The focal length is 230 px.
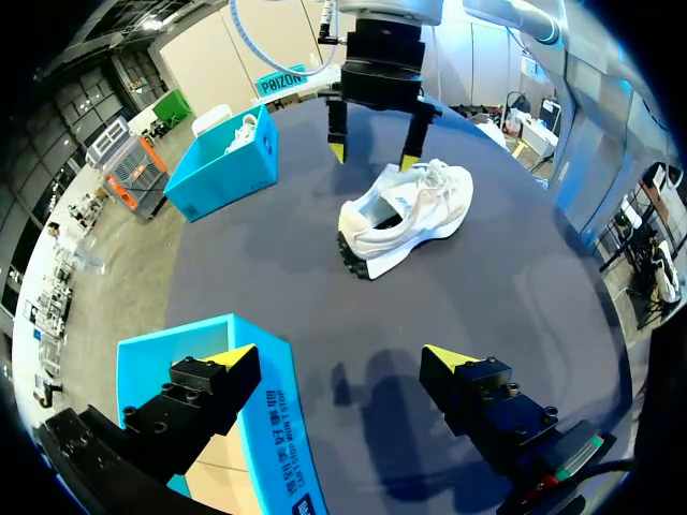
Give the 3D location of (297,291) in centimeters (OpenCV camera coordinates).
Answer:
(-7.3, 4.8, 37.7)

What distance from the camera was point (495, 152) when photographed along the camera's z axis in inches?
17.96

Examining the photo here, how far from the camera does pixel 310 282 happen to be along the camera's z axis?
38.0cm

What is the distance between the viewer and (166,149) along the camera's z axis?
387.2 cm

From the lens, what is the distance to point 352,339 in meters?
0.316

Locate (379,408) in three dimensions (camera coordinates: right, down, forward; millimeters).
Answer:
(51, 195, 257)

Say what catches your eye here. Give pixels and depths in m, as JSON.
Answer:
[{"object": "shoe", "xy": [408, 209], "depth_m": 0.309}]

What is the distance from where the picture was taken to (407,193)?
0.319m

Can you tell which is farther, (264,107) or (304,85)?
(304,85)

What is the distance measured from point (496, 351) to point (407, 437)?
173 mm

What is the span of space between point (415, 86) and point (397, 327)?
29.3 cm

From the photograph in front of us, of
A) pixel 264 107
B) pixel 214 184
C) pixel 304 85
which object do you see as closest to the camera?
pixel 214 184

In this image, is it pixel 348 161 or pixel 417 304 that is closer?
pixel 417 304

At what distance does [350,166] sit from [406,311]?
37.4 cm

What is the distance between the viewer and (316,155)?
0.584 metres

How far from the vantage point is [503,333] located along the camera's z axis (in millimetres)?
263

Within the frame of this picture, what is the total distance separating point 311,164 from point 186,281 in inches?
17.29

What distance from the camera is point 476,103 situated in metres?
1.838
